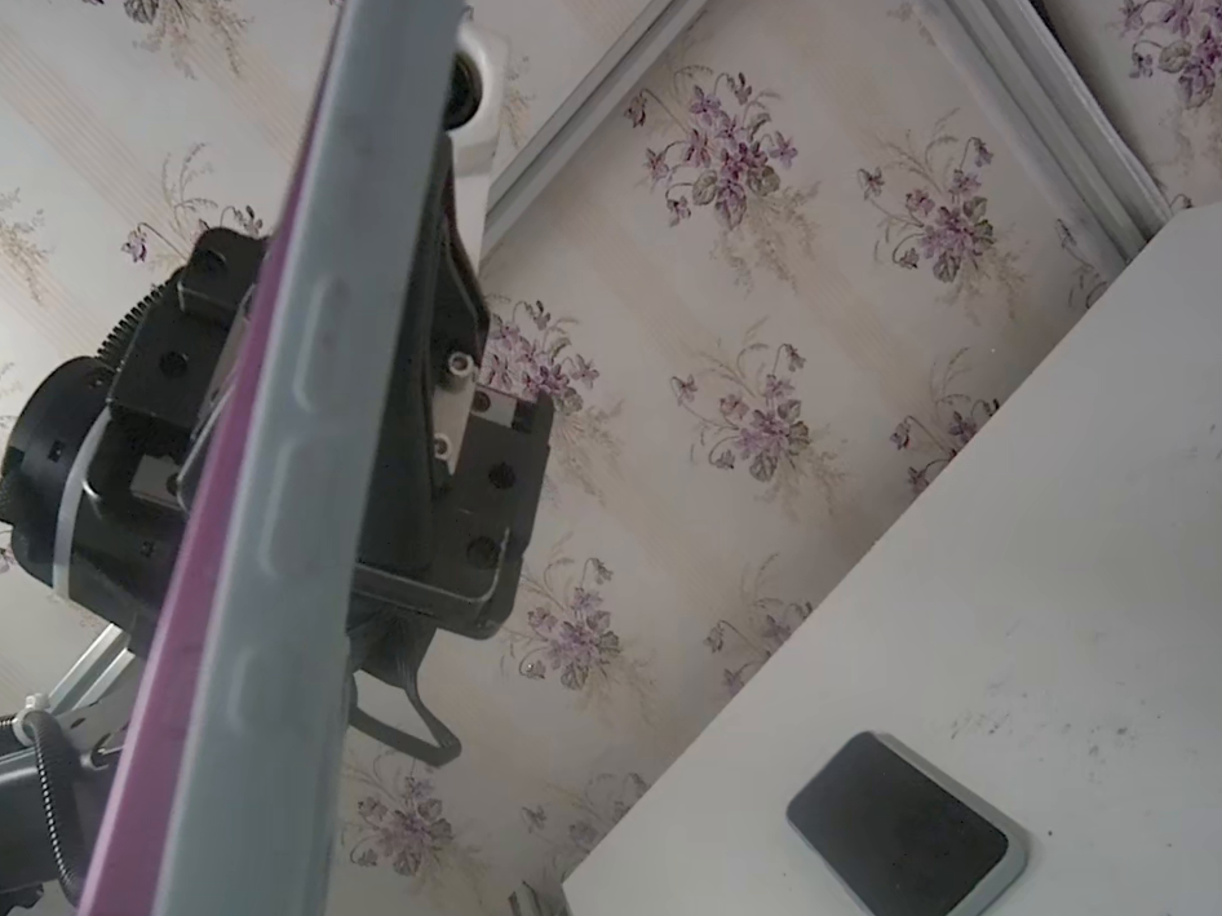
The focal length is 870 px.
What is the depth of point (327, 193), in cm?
7.7
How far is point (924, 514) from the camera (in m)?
0.671
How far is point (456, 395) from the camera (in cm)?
20.3
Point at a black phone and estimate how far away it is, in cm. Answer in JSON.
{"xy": [906, 836], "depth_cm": 45.7}
